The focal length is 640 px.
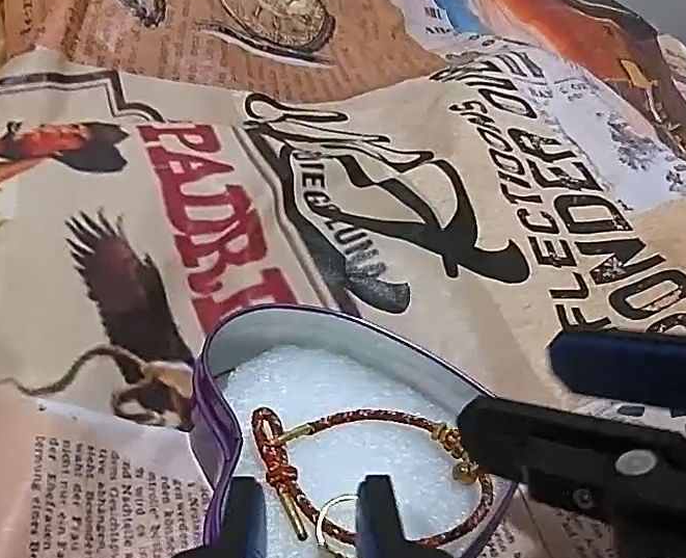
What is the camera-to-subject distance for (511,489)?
167 millimetres

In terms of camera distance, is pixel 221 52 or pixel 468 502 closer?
pixel 468 502

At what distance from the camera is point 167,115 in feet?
1.367

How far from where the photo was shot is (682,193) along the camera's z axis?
32.6 centimetres

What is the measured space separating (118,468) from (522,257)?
0.193 m

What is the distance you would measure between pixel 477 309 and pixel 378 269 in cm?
4.3

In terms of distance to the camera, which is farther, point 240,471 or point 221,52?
point 221,52

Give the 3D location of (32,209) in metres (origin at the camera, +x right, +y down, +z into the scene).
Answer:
(-0.113, -0.027, 0.214)

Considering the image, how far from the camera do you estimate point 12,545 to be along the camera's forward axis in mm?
140

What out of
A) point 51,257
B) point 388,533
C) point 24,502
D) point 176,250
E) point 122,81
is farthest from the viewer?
point 122,81

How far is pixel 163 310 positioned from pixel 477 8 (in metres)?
0.614

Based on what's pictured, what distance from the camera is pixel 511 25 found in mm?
672

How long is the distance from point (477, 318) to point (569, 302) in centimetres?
5.2

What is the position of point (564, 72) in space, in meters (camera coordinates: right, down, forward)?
(0.169, -0.160, 0.451)

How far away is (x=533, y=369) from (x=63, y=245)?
183mm

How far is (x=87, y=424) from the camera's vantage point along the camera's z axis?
170 millimetres

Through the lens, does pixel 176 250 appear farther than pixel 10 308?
Yes

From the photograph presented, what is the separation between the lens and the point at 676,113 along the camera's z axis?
606 millimetres

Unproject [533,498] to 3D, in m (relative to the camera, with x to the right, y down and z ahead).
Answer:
(0.037, 0.041, 0.113)

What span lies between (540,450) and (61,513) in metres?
0.123

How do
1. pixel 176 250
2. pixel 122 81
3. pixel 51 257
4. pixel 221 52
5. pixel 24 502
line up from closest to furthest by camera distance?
1. pixel 24 502
2. pixel 51 257
3. pixel 176 250
4. pixel 122 81
5. pixel 221 52

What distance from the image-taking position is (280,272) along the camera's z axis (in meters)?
0.244

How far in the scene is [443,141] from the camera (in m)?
0.332
